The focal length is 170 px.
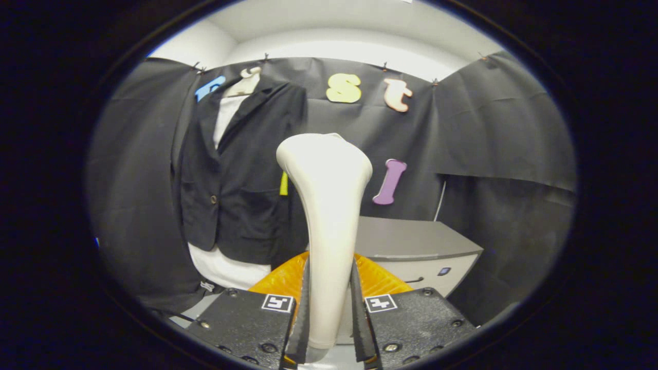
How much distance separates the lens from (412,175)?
88.7 centimetres

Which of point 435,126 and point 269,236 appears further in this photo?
point 435,126

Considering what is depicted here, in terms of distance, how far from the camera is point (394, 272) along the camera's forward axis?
325 millimetres

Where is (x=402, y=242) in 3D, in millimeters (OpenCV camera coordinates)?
(190, 176, 410)

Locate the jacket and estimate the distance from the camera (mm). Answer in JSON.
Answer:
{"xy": [234, 169], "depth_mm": 370}

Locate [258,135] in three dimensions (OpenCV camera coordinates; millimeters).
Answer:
(-194, -152, 377)

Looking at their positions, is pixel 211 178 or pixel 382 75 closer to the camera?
pixel 211 178

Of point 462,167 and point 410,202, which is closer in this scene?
point 462,167

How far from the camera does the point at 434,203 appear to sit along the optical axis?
85.4 centimetres

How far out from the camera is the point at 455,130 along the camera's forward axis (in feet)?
2.128

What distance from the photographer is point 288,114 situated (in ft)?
1.307

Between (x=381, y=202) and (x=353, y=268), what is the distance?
0.851 m

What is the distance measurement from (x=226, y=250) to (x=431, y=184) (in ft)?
3.347

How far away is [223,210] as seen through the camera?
0.367 m

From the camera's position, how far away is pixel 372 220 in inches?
23.94

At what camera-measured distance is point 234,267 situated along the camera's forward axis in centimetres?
35.4

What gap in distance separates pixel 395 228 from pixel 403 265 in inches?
8.32

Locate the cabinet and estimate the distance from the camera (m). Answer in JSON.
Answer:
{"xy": [410, 252], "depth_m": 0.345}

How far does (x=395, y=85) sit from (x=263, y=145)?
91.2 centimetres
